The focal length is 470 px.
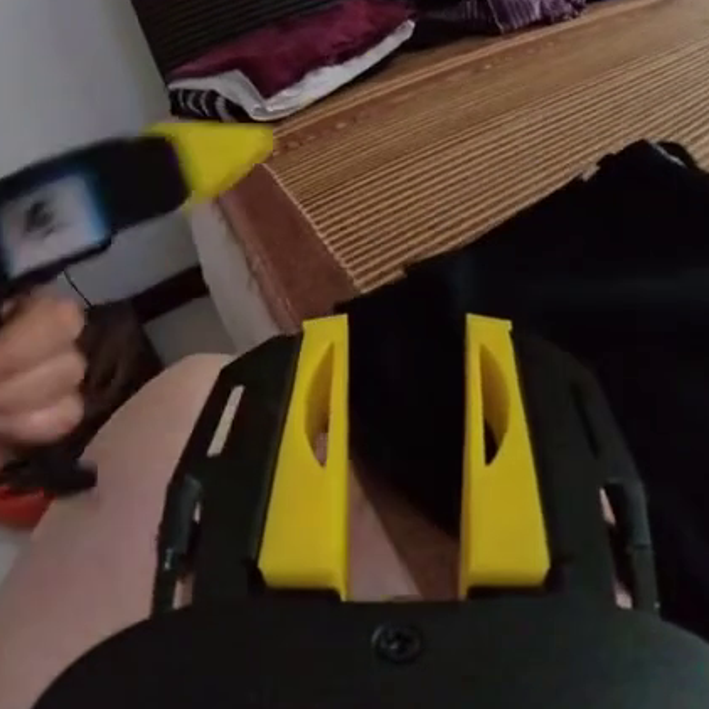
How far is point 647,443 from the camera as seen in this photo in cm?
18.6

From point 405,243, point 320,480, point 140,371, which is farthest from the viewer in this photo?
point 140,371

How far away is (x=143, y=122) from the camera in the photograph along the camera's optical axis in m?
1.070

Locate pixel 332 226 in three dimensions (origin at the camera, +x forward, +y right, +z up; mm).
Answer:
(420, -21, 115)

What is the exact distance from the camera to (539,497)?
2.78 inches

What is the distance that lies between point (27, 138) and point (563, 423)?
1.383m

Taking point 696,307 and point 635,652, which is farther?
point 696,307

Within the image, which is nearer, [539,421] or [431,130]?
[539,421]

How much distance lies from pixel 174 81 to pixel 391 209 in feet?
2.453

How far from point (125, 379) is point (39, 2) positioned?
38.26 inches

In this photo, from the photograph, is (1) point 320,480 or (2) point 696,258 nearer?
(1) point 320,480

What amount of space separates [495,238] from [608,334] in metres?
0.117

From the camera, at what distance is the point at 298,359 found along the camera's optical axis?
101mm

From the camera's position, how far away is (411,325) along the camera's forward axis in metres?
0.282

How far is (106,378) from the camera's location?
122.8cm

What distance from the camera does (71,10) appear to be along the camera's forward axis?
822 mm

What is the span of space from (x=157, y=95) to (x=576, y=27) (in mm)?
992

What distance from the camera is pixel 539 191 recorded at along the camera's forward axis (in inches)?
14.61

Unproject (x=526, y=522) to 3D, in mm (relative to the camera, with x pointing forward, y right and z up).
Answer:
(68, 25, -26)

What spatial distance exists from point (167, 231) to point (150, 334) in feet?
1.144

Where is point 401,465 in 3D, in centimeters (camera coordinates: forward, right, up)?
(25.1, 2.4, -5.9)

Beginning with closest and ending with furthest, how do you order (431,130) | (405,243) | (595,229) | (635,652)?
1. (635,652)
2. (595,229)
3. (405,243)
4. (431,130)

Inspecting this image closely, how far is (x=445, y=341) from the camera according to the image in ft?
0.875
